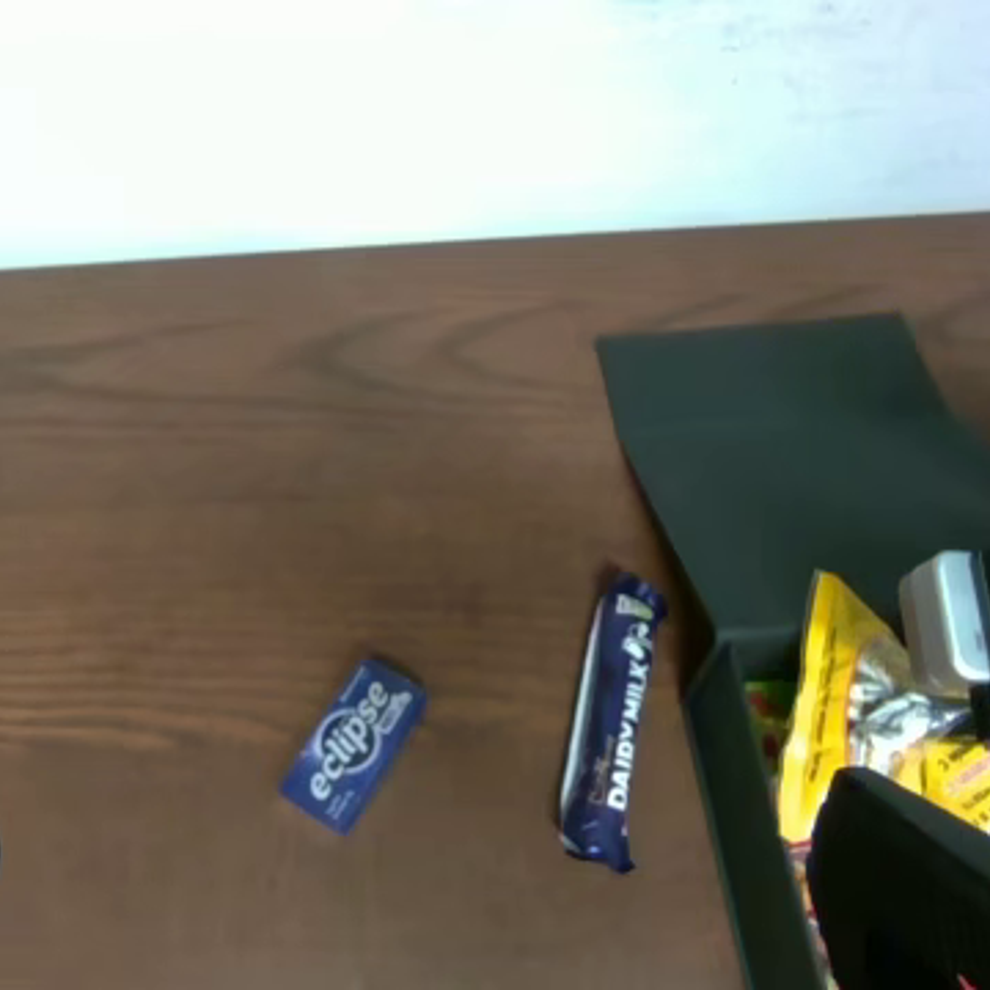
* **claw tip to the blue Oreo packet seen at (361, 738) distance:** 347 mm
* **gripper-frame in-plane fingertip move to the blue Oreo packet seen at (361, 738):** left: 16 mm and down: 223 mm
